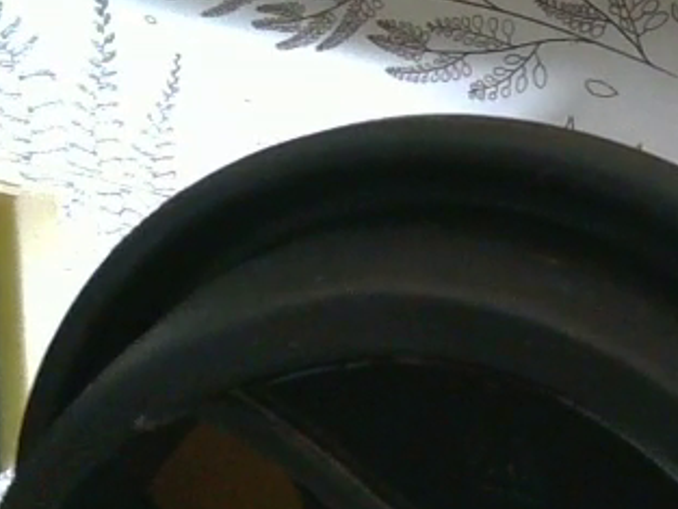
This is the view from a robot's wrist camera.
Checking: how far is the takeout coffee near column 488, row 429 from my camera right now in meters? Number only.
0.070
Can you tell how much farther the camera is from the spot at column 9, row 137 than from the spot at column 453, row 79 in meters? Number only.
0.043
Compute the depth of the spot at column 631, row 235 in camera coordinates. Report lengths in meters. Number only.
0.071
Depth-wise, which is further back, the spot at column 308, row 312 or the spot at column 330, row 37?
spot at column 330, row 37
